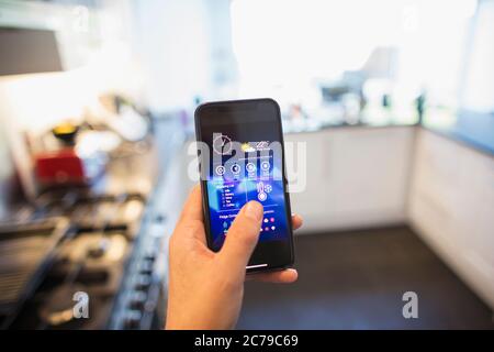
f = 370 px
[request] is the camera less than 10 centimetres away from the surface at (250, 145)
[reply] No
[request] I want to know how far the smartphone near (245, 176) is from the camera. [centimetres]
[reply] About 30.7 centimetres
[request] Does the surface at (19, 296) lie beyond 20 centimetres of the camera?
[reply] Yes
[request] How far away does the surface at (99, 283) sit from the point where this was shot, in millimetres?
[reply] About 415 millimetres
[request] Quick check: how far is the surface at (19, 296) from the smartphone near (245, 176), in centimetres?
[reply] About 28.7 centimetres
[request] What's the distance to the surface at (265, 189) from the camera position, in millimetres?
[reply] About 311 millimetres
